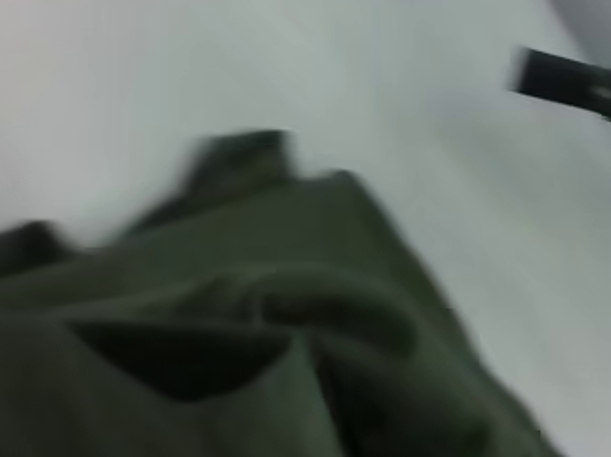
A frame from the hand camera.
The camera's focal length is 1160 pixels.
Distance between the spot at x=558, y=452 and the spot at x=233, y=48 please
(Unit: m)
0.238
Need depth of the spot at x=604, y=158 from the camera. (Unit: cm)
73.8
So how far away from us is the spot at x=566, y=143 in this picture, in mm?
708
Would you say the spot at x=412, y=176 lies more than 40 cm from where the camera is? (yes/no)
yes
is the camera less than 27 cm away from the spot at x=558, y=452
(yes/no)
no
